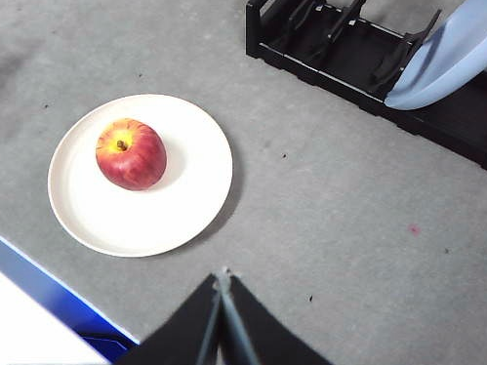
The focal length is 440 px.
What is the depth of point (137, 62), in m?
0.570
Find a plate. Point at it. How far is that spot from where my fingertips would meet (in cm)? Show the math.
Where the fingertips would meet: pixel (226, 283), depth ≈ 13.4 cm
Plate: pixel (117, 222), depth ≈ 46.9 cm
Ahead = object depth - fingertip depth = 46.9 - 13.4 = 33.5 cm
Right of the fingertips ≈ -11.6 cm
Down from the fingertips ≈ -0.1 cm
Straight-line distance = √(ahead² + right² + down²) = √(33.5² + (-11.6)² + (-0.1)²) = 35.5 cm
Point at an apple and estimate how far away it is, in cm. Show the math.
Pixel: (131, 153)
Opposite edges: (98, 138), (163, 170)
Span in the image = √((163 - 98)² + (170 - 138)²) = 72 px
Physical span ≈ 7.3 cm
Distance from the camera = focal length × physical span / span in the image = 440 × 7.3 / 72 = 44.6 cm
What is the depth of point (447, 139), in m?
0.492
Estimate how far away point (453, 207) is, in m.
0.472
